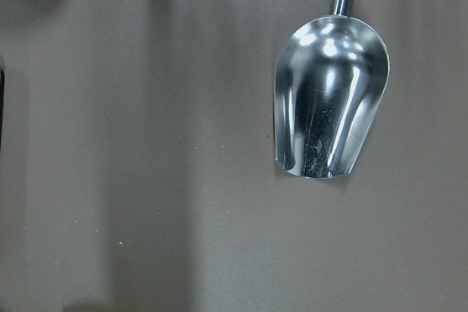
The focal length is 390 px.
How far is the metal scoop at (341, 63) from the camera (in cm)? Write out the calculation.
Real size ≈ 9.1 cm
Opposite edges: (286, 44), (387, 80)
Apparent size = sqrt((387 - 286)^2 + (80 - 44)^2) = 107 px
Distance = focal length * real size / apparent size = 390 * 9.1 / 107 = 33.2 cm
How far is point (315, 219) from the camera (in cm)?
37.5
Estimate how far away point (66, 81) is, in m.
0.40
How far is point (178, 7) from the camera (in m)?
0.39
